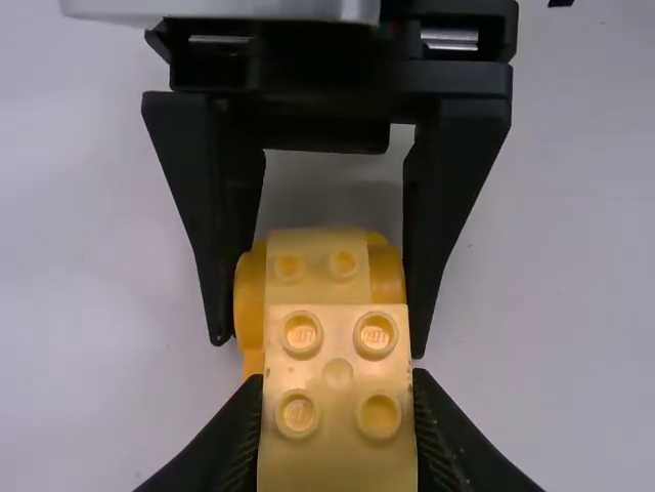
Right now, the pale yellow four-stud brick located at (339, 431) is 13 millimetres from the gripper tips.
